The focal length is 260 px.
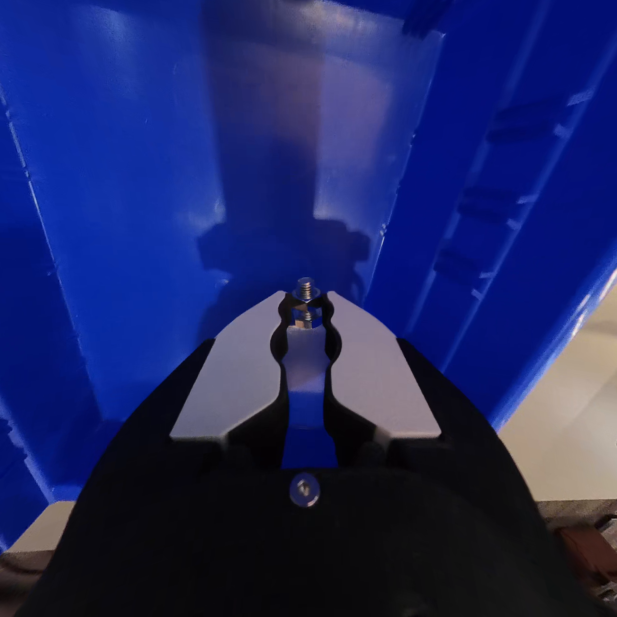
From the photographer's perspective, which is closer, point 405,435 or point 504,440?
point 405,435

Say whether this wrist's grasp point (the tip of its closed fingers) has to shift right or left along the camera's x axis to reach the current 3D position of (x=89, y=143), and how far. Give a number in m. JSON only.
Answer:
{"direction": "left", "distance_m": 0.101}

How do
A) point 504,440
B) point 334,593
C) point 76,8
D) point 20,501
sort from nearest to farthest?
point 334,593, point 76,8, point 20,501, point 504,440

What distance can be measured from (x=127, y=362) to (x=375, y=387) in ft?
0.60

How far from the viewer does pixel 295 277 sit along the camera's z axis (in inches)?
6.35

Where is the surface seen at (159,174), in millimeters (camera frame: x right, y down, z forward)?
(-74, -67, 129)

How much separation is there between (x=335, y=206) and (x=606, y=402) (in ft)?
1.10

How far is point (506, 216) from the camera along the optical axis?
0.267 ft

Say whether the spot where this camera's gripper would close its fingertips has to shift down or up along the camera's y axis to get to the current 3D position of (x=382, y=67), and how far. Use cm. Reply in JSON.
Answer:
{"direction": "up", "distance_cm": 10.2}

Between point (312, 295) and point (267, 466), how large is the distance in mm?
145

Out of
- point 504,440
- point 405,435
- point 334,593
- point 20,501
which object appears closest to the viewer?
point 334,593

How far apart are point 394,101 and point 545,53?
6.2 centimetres

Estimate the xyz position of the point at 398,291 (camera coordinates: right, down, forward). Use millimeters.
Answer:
(48, -9, 137)

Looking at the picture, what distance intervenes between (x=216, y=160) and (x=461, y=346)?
139 millimetres

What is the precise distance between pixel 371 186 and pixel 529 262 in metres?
0.09

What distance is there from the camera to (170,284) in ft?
0.52

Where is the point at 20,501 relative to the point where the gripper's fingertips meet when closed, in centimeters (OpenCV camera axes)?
(-16.3, 11.7, 0.2)

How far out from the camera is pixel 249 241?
0.488 feet

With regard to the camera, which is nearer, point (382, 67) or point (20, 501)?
point (382, 67)

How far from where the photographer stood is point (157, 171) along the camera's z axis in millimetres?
129

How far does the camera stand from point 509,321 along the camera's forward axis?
0.262 ft

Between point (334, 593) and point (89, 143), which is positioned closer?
point (334, 593)

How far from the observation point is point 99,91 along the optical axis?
0.11 metres

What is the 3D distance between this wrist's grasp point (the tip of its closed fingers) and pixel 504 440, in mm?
291

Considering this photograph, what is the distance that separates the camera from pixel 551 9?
7.1 cm

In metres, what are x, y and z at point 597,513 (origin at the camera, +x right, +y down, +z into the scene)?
(2.475, 1.756, 2.219)

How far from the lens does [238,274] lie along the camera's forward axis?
6.21 inches
